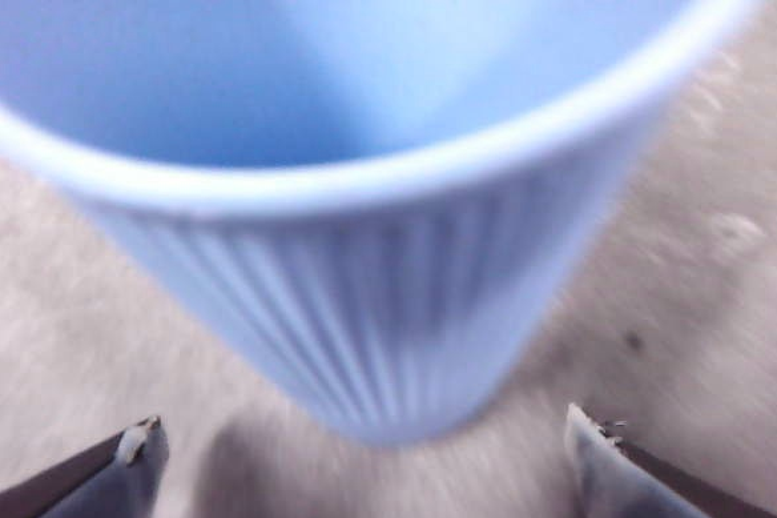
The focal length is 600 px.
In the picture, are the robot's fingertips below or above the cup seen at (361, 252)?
below

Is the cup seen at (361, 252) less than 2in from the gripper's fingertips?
no

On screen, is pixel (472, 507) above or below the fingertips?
below

